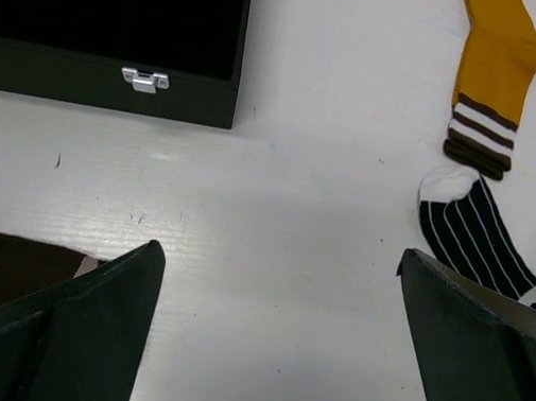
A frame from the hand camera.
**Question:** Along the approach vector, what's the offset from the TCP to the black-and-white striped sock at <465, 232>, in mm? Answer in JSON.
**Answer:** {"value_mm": 151}

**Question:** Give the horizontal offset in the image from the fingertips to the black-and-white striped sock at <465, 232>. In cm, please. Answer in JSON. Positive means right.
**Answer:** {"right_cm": 16.3}

